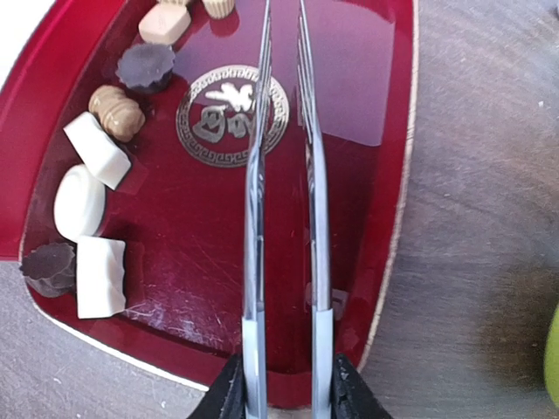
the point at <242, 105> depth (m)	0.14
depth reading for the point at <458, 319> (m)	0.12
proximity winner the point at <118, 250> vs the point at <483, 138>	point at <118, 250>
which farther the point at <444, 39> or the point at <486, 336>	point at <444, 39>
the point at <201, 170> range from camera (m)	0.13
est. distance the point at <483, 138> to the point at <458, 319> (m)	0.10
